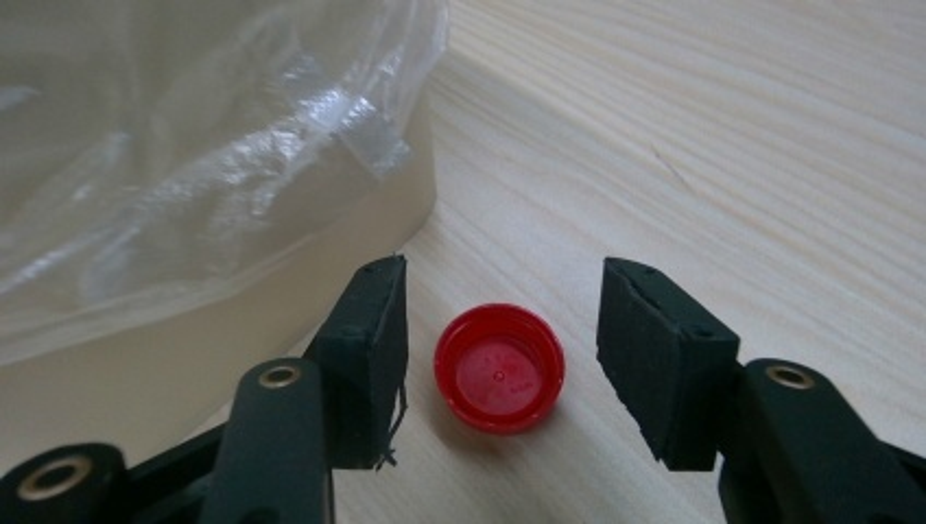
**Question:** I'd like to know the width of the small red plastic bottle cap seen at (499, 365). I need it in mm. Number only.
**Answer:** 33

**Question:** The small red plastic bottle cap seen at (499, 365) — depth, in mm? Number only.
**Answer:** 128

